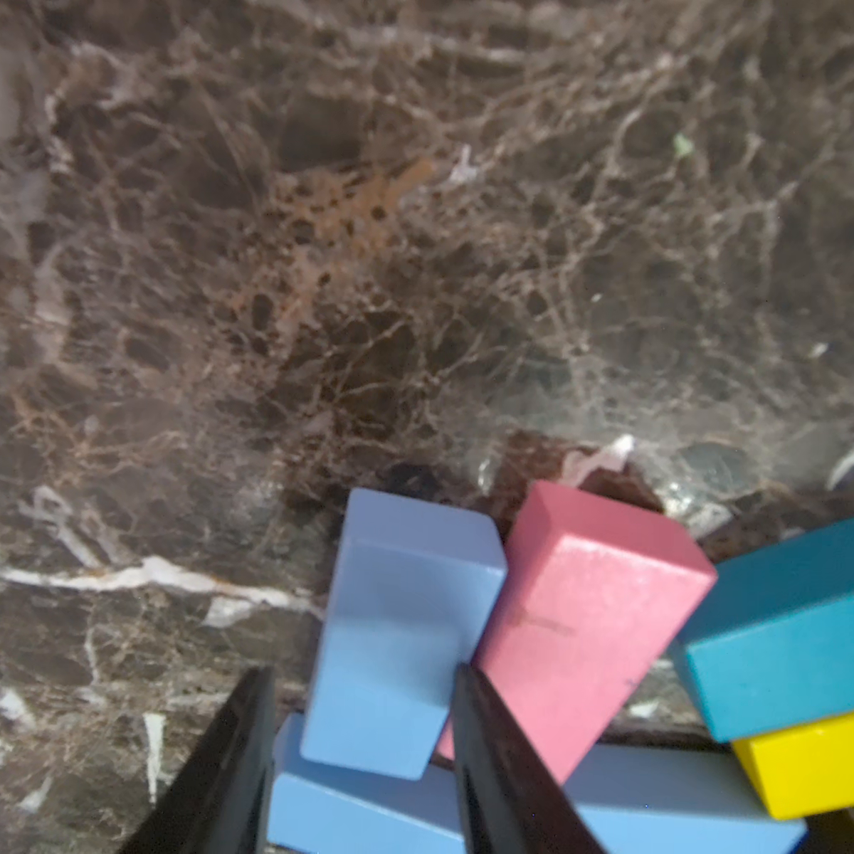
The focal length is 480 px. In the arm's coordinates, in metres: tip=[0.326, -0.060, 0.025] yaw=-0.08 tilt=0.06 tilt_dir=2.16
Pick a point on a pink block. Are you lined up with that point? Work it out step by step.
Pink block: pixel (590, 615)
Spot straight below the gripper: (364, 689)
Error right in the picture ≈ 0.040 m
Error up in the picture ≈ 0.021 m
Picture right, in the arm's axes = (cos(yaw), sin(yaw)) = (cos(-0.08), sin(-0.08)) = (0.997, -0.080)
Picture up, in the arm's axes = (-sin(yaw), cos(yaw)) = (0.080, 0.997)
Move = error right × picture right + error up × picture up = 0.040 × (0.997, -0.080) + 0.021 × (0.080, 0.997) = (0.042, 0.018) m
New position = tip + move = (0.326, -0.060) + (0.042, 0.018) = (0.368, -0.042) m
Length of the move = √(0.042² + 0.018²) = 0.046 m
Lined up (within 0.02 m)? 0.046 ≥ 0.02, so no
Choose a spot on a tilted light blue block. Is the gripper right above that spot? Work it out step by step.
Tilted light blue block: pixel (397, 629)
Spot straight below the gripper: (364, 689)
Error right in the picture ≈ 0.007 m
Error up in the picture ≈ 0.017 m
Picture right, in the arm's axes = (cos(yaw), sin(yaw)) = (cos(-0.08), sin(-0.08)) = (0.997, -0.080)
Picture up, in the arm's axes = (-sin(yaw), cos(yaw)) = (0.080, 0.997)
Move = error right × picture right + error up × picture up = 0.007 × (0.997, -0.080) + 0.017 × (0.080, 0.997) = (0.008, 0.016) m
New position = tip + move = (0.326, -0.060) + (0.008, 0.016) = (0.334, -0.044) m
Length of the move = √(0.008² + 0.016²) = 0.018 m
Lined up (within 0.02 m)? 0.018 < 0.02, so yes
